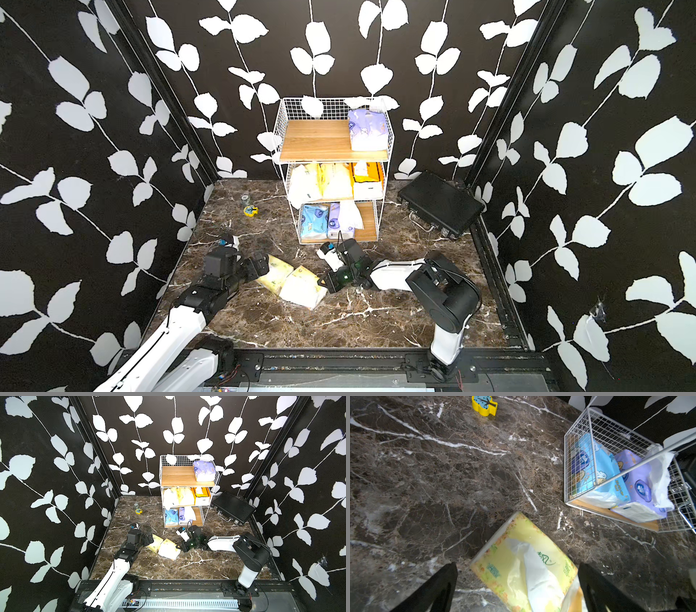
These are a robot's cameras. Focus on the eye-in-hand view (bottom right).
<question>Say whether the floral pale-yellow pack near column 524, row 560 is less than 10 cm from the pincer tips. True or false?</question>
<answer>true</answer>
